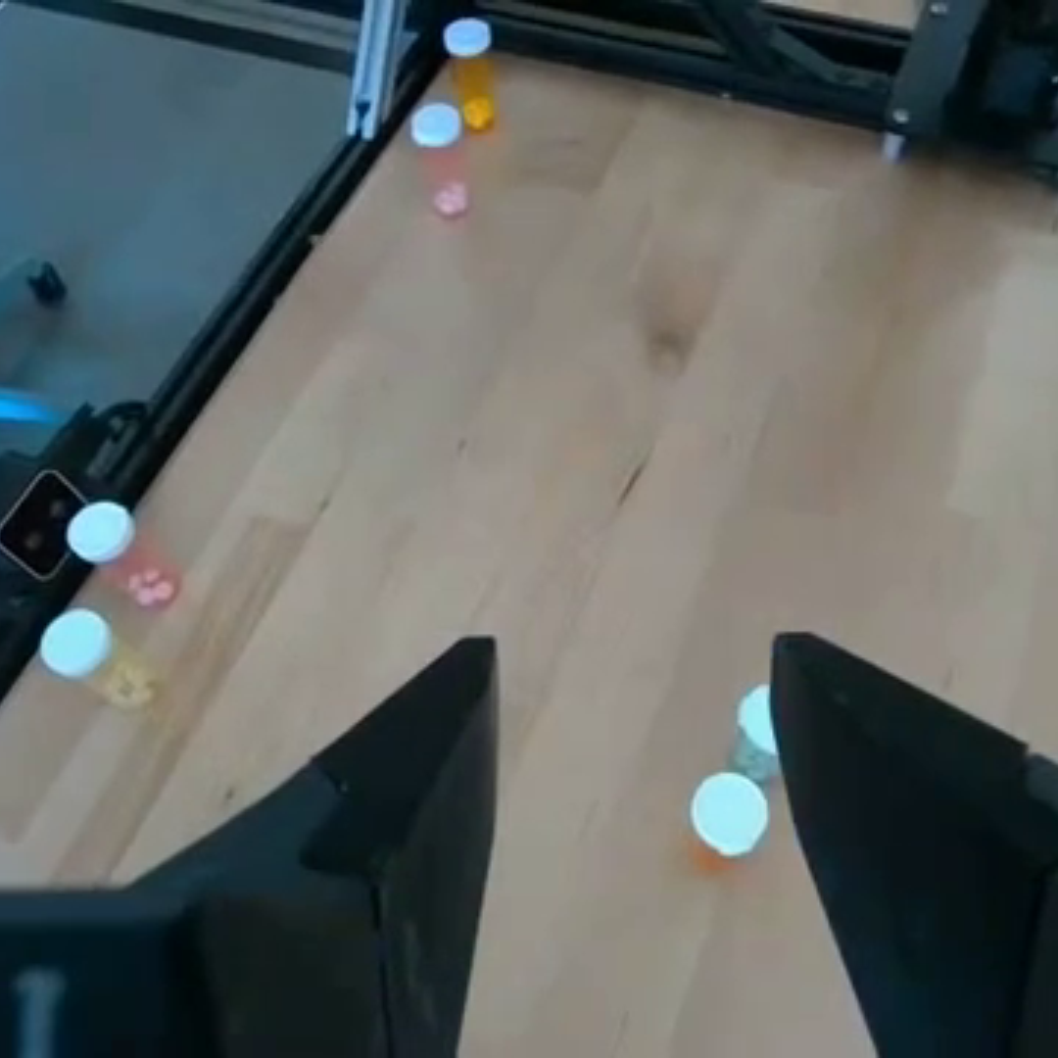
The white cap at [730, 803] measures 1.0 inches across.
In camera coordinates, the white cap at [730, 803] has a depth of 13.1 inches.
